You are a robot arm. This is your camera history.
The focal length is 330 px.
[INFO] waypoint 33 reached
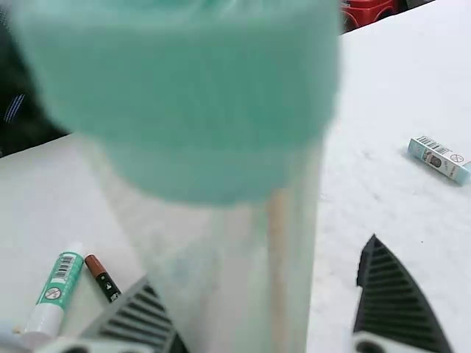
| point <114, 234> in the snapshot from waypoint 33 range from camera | 30.9 cm. |
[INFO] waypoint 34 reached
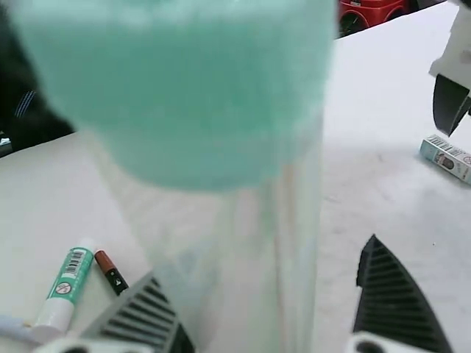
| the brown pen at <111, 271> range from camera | 26.0 cm. |
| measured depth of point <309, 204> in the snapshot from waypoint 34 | 21.7 cm. |
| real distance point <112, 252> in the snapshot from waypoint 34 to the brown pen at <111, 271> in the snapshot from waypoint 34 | 3.7 cm. |
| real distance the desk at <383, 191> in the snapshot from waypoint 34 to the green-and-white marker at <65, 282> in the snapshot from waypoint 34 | 25.7 cm. |
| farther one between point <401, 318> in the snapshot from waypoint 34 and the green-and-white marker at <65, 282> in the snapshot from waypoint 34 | The green-and-white marker at <65, 282> in the snapshot from waypoint 34. |
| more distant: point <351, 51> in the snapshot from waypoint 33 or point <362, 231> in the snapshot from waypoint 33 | Point <351, 51> in the snapshot from waypoint 33. |
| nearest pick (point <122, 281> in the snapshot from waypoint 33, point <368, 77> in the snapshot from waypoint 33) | Point <122, 281> in the snapshot from waypoint 33. |
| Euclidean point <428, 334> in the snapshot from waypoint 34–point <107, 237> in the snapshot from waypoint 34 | 29.2 cm. |
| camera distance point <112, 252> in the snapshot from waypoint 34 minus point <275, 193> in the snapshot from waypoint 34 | 7.1 cm. |
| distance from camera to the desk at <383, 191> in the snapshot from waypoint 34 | 26.8 cm. |
